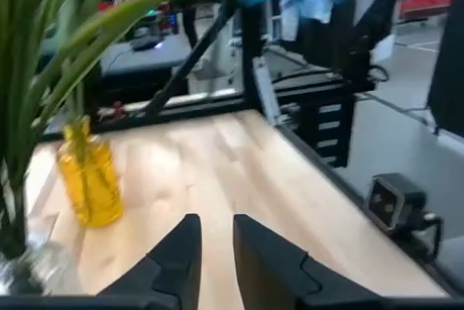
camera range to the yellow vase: 38.2 cm
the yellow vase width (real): 5.8 cm
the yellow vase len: 12.8 cm
